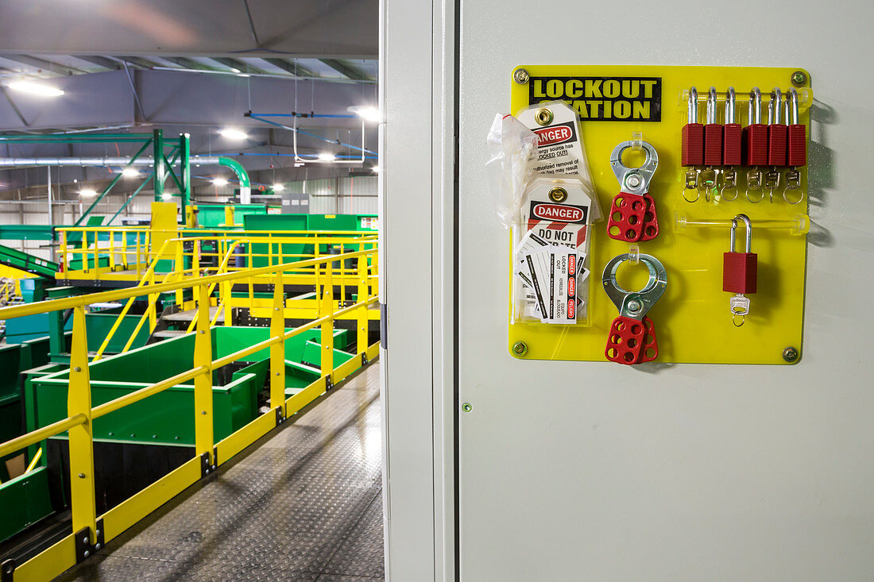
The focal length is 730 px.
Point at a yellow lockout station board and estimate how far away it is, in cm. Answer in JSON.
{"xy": [678, 219], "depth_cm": 84.5}
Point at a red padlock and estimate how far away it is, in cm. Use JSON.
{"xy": [740, 270], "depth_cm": 81.4}
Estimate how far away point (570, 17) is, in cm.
84.0
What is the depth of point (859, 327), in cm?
84.4
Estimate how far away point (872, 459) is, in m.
0.845
